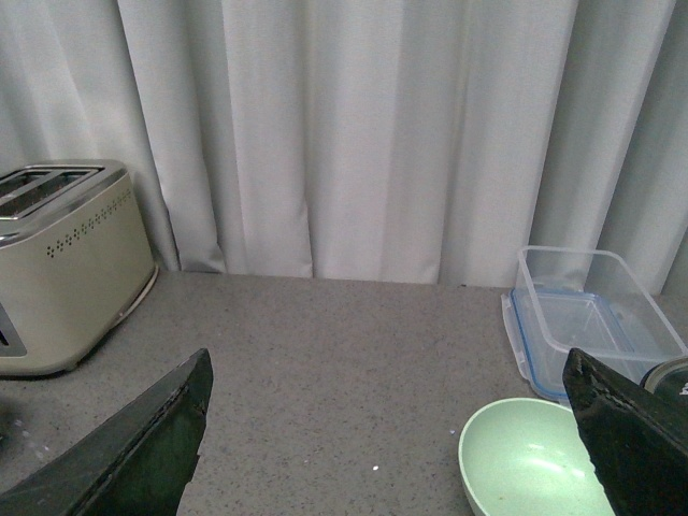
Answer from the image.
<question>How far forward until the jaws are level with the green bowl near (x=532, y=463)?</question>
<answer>163 millimetres</answer>
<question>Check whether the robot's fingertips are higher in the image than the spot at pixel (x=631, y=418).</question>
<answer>yes</answer>
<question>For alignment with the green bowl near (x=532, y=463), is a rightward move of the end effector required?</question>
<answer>yes</answer>
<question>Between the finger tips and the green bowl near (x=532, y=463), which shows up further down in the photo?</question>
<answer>the green bowl near (x=532, y=463)</answer>
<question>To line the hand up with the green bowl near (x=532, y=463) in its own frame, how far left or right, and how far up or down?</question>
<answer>right 159 millimetres, then down 275 millimetres</answer>
